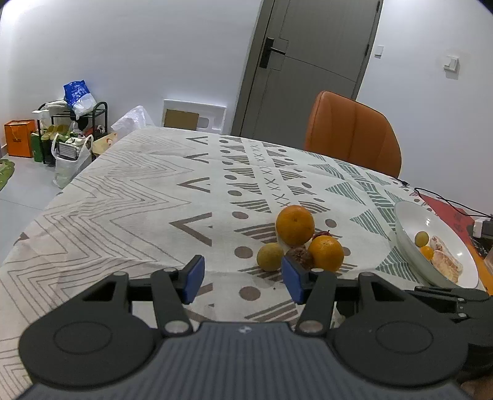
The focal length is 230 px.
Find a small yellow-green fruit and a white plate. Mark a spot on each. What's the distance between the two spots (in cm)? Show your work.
Small yellow-green fruit: pixel (269, 256), depth ≈ 20.2 cm
White plate: pixel (415, 218), depth ≈ 33.7 cm
Difference in the image plane ≈ 29.2 cm
Depth difference = 33.7 - 20.2 = 13.5 cm
Distance = √(difference in the image plane² + depth difference²) = √(29.2² + 13.5²) = 32.2 cm
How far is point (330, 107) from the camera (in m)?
0.694
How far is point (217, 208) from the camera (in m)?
0.262
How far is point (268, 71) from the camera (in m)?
1.429
